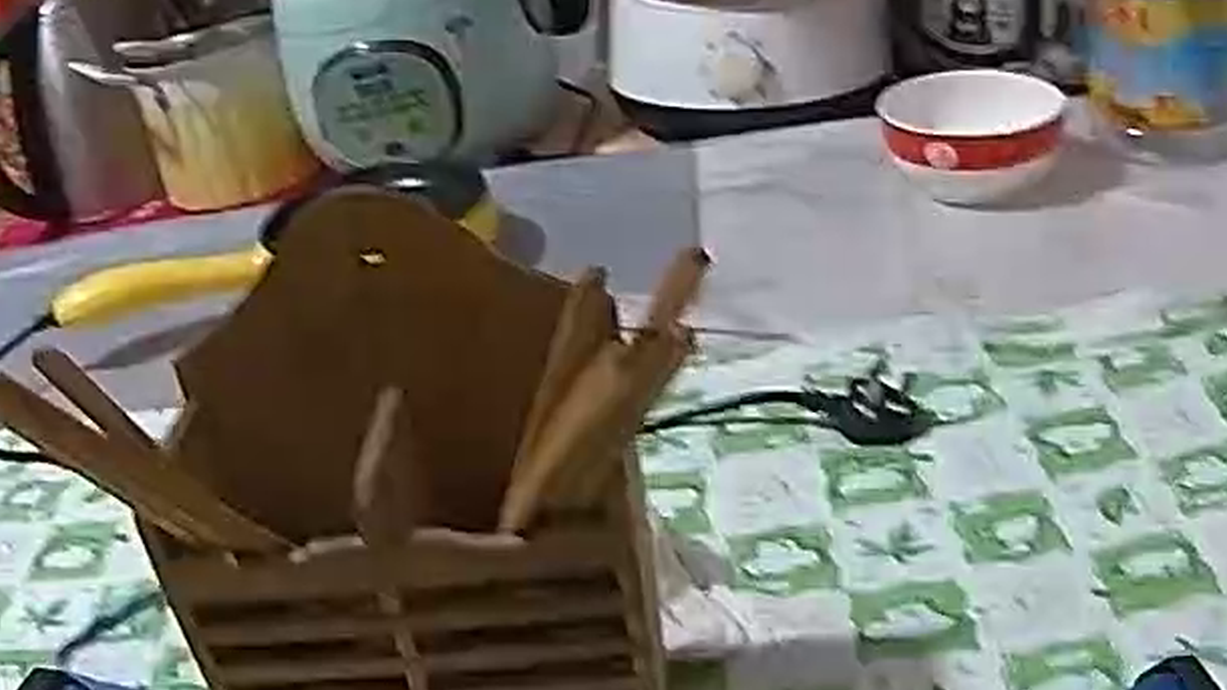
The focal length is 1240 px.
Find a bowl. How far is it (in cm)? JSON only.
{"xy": [974, 133], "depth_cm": 71.6}
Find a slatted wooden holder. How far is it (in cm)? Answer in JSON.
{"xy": [427, 670], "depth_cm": 36.6}
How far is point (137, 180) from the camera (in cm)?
108.0
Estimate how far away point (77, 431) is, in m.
0.308
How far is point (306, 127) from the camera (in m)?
0.974
